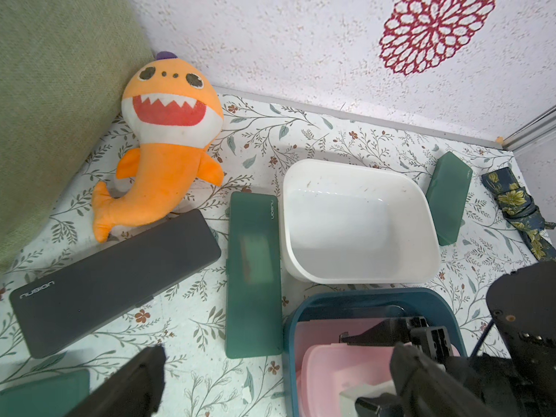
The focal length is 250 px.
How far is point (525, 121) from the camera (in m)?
0.589
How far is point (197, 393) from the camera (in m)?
0.272
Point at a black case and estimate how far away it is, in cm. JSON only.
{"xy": [68, 303], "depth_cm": 24.7}
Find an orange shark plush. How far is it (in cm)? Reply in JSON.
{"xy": [171, 106], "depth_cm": 27.9}
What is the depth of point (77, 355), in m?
0.253
